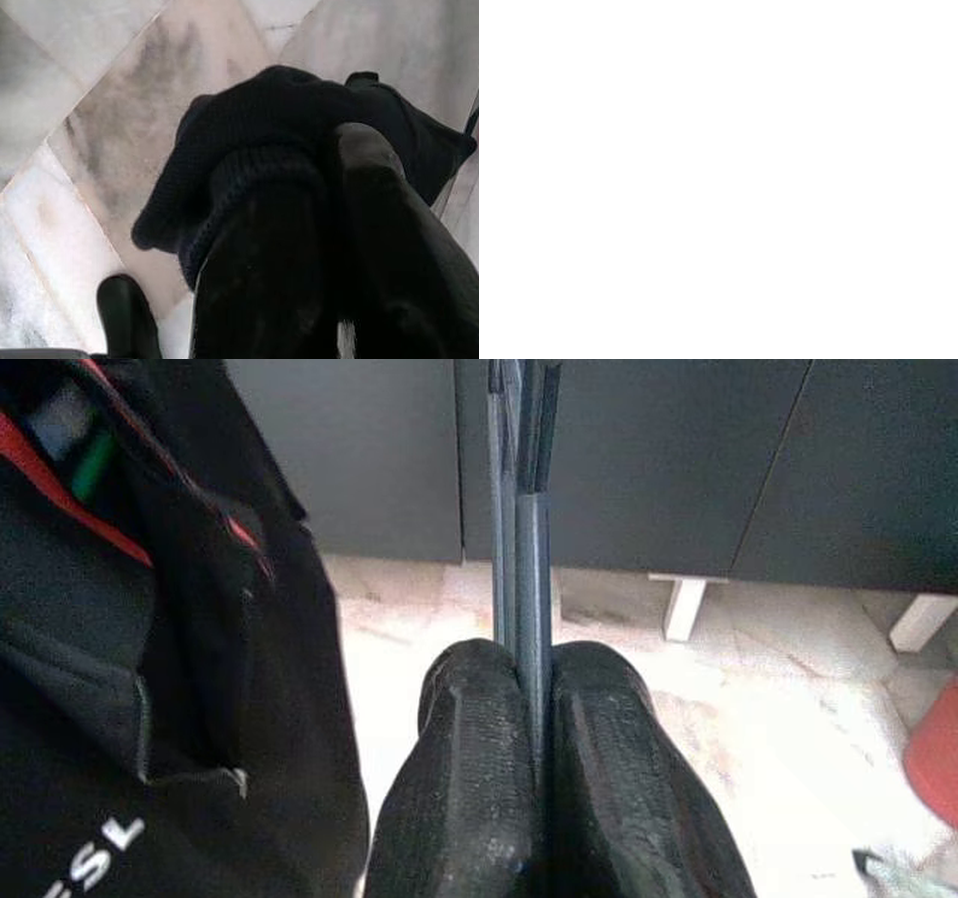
[INFO] depth order the spot at pixel 81,120 vs the black knitted cloth at 269,126 - farther: the spot at pixel 81,120
[INFO] sensor-to-spot at pixel 478,238 distance: 0.605 meters
[INFO] nearer the camera, the spot at pixel 63,291 or the spot at pixel 221,217: the spot at pixel 221,217
[INFO] range to the spot at pixel 105,294: 0.678 meters
[INFO] the spot at pixel 120,329 depth from viewpoint: 0.655 meters
[INFO] the spot at pixel 437,8 camera distance: 0.600 meters
